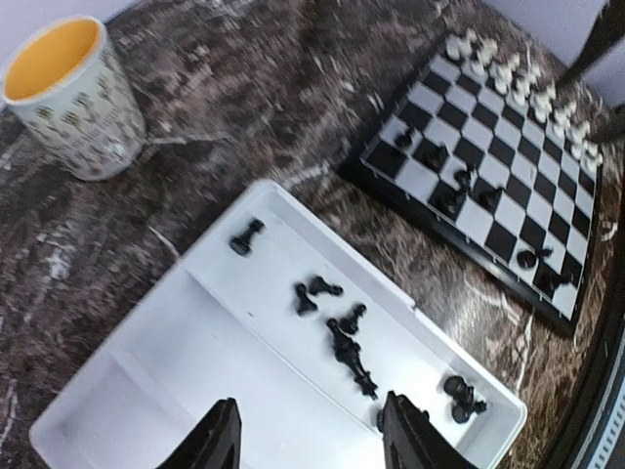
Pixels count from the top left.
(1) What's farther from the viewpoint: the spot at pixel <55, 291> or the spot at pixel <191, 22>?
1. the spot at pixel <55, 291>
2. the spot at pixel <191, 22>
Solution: 2
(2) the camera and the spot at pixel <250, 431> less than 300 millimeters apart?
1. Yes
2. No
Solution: 1
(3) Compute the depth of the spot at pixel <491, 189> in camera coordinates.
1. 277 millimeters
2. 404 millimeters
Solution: 1
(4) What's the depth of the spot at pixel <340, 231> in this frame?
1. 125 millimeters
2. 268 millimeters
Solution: 2
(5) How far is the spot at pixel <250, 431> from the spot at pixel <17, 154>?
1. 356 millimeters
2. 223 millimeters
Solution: 1
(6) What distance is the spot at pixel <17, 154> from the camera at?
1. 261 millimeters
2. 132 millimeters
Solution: 1
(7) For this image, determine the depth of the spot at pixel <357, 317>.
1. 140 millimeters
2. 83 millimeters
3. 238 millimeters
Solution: 3
